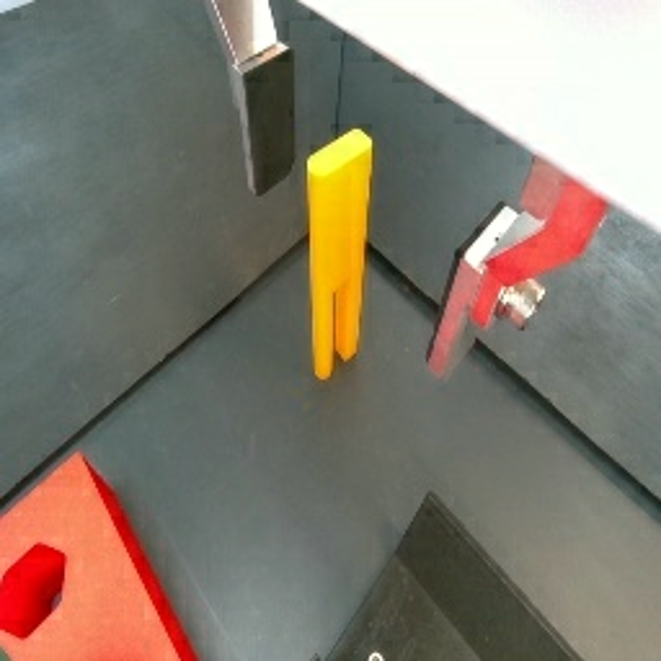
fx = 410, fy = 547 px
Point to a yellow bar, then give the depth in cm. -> [336, 254], 25cm
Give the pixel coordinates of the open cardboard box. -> I don't see any open cardboard box in this image.
